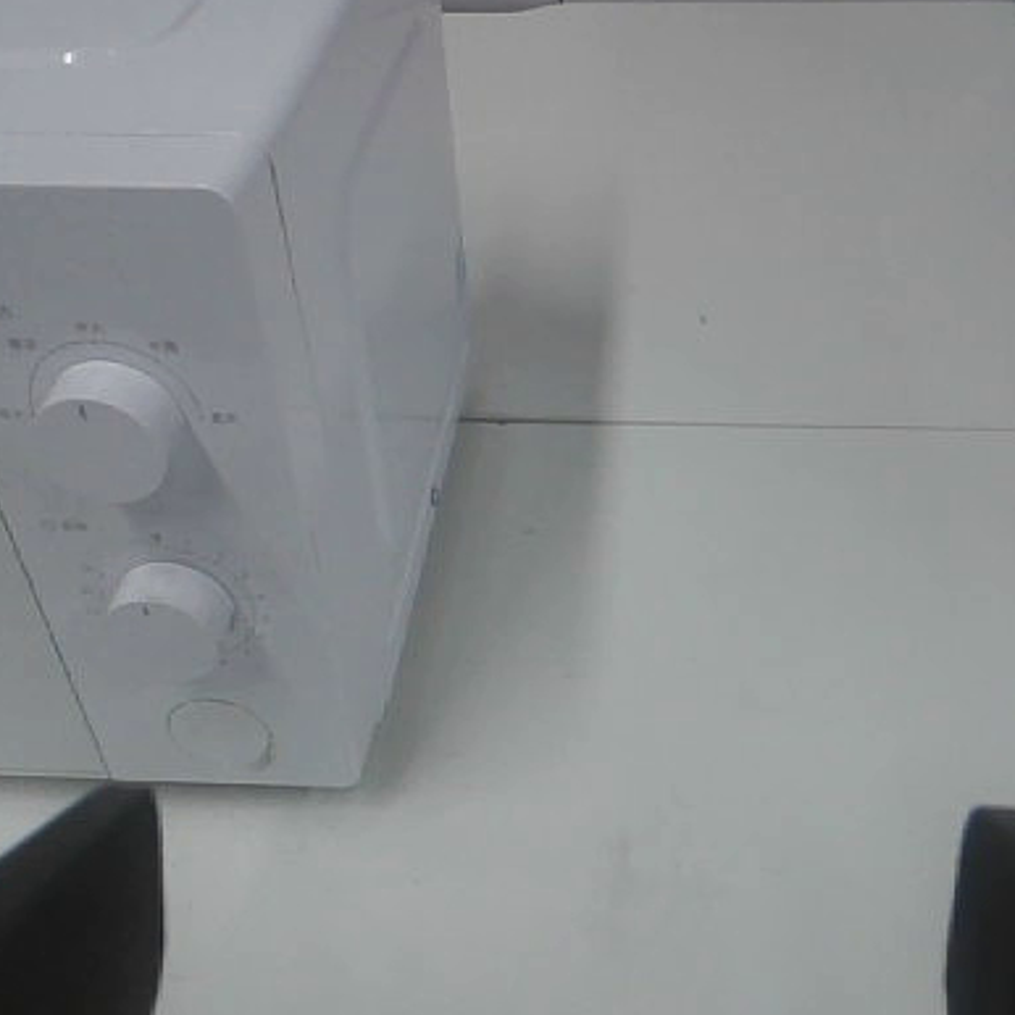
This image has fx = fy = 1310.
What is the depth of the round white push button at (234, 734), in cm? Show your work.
Actual size ~ 3.4 cm
Endpoints: (172, 734), (269, 734)
Apparent size = 269 - 172 = 97 px
Depth = focal length * actual size / apparent size = 1310 * 3.4 / 97 = 45.9 cm
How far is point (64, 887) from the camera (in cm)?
9.7
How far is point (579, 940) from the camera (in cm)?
44.0
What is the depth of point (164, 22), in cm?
39.0
